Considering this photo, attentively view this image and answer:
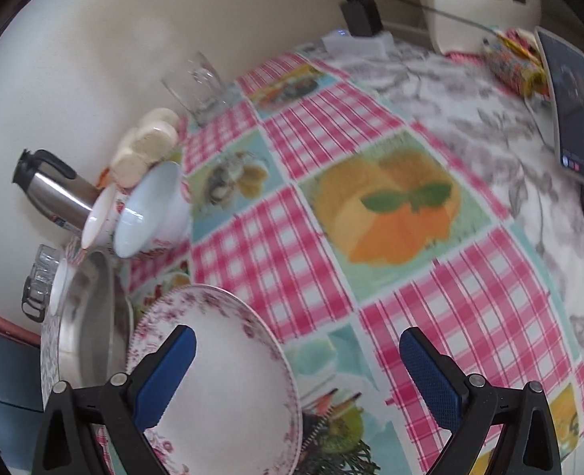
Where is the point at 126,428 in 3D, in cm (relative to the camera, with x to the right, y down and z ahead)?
(-4.3, 4.7, 3.7)

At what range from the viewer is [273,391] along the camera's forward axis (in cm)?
13.9

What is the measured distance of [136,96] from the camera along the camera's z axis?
40.9 centimetres

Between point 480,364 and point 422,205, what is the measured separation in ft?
0.380

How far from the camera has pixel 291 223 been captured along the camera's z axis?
7.83 inches

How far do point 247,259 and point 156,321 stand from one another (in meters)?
0.103

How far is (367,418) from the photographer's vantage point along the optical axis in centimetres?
11.2

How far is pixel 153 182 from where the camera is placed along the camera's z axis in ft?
0.839

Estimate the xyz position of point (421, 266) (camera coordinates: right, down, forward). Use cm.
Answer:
(8.3, 1.7, 14.2)

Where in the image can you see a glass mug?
(199, 85)

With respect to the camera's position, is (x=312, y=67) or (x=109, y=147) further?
(x=109, y=147)

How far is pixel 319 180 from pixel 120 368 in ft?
0.808

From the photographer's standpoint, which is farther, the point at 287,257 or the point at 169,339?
the point at 287,257

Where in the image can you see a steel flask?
(52, 193)

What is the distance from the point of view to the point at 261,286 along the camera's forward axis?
184 mm

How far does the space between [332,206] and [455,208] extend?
95 mm

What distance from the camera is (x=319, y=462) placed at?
10.7 cm

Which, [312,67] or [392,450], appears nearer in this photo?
[392,450]

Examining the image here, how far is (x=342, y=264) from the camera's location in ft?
0.543

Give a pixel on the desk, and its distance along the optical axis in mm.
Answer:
(391, 253), 154 mm
